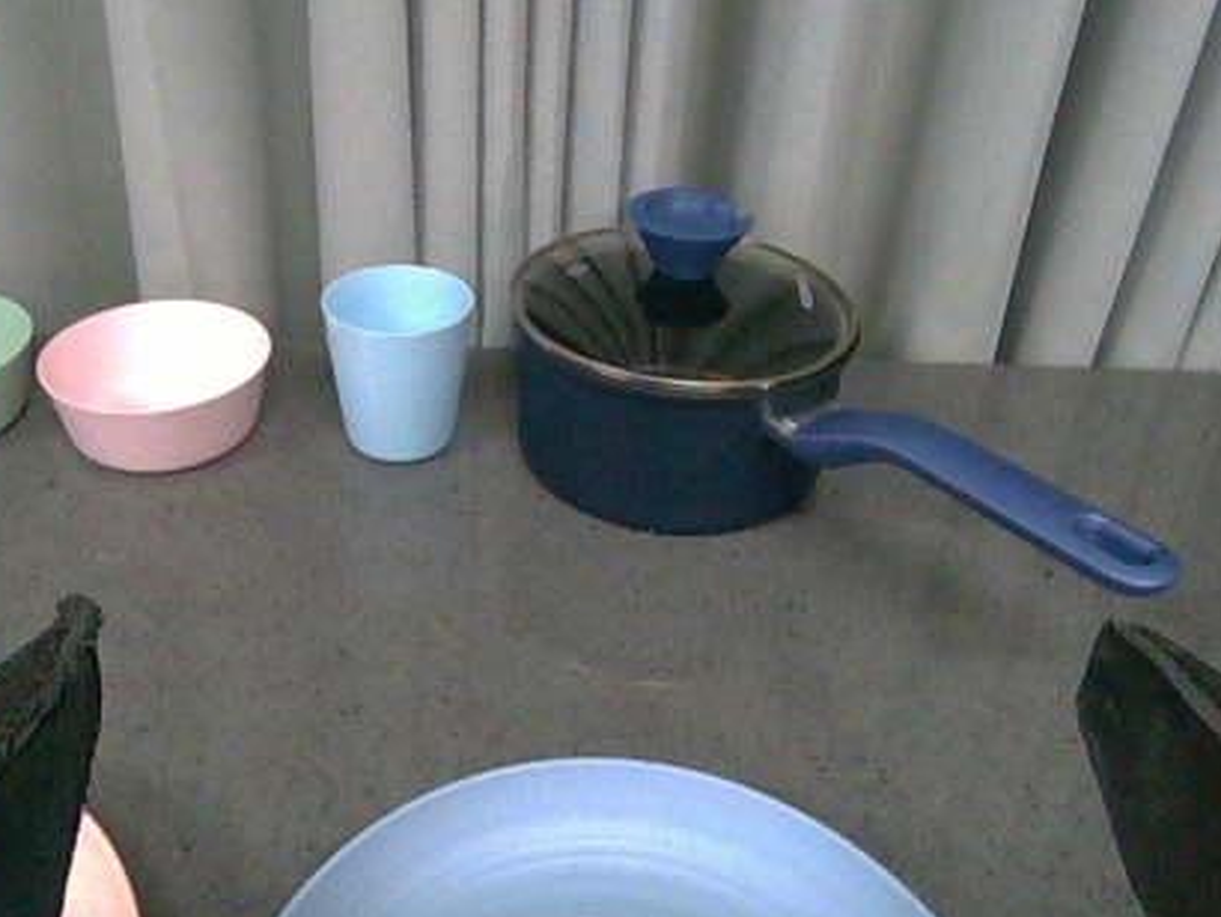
Prompt: So how long's the light blue cup? (Unit: inches) No need to be exact.
Response: approximately 4 inches

Prompt: Can I get the width of the deep pink bowl at (156, 382)? (Unit: inches) No need to be exact.
Response: approximately 4 inches

Prompt: In this image, is the light blue cup narrower than 5 inches?
Response: yes

